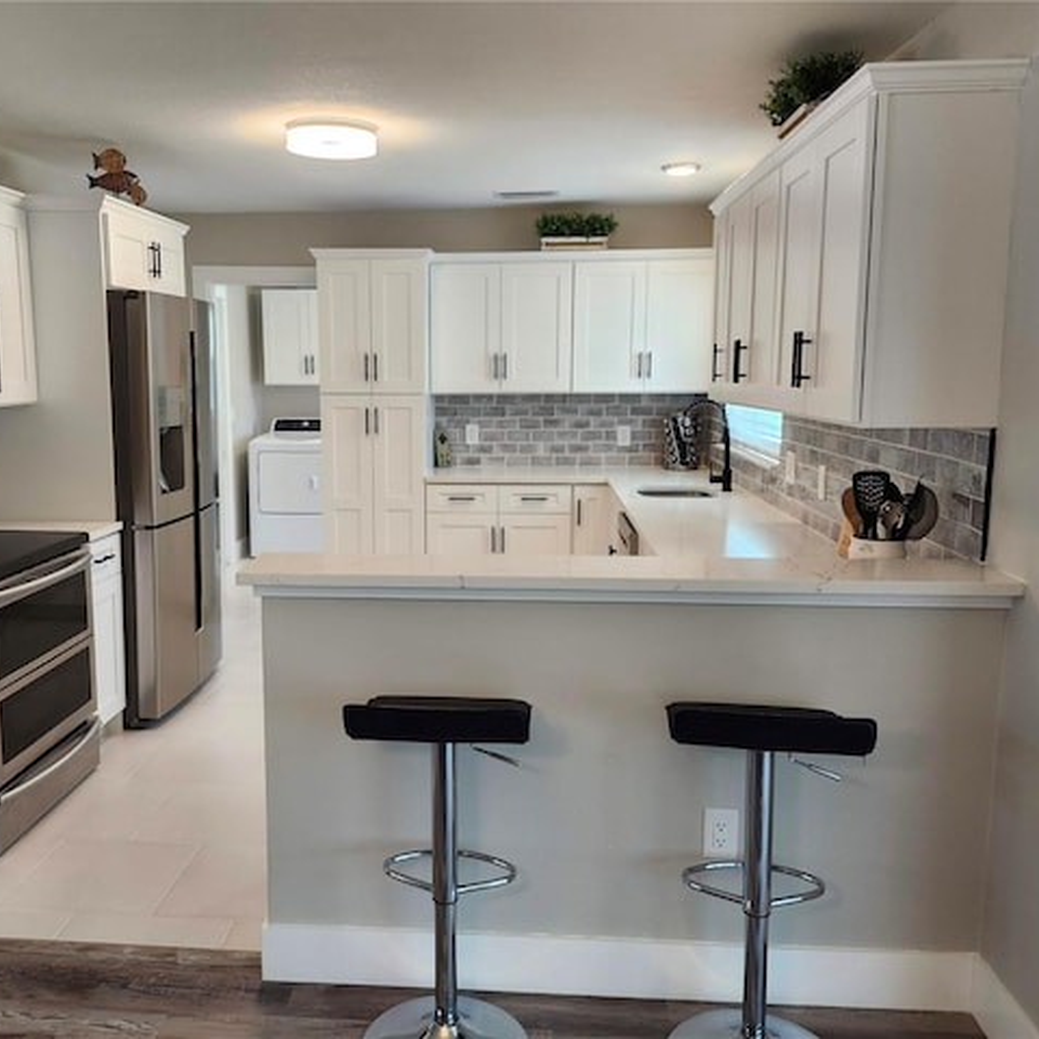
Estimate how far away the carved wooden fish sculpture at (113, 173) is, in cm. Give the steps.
Opposite edges: (86, 175), (147, 198)
Physical size ~ 26.5 cm
Apparent size = sqrt((147 - 86)**2 + (198 - 175)**2) = 65 px
Focal length ~ 970 px
Distance from the camera = focal length * physical size / apparent size = 970 * 26.5 / 65 = 395.5 cm
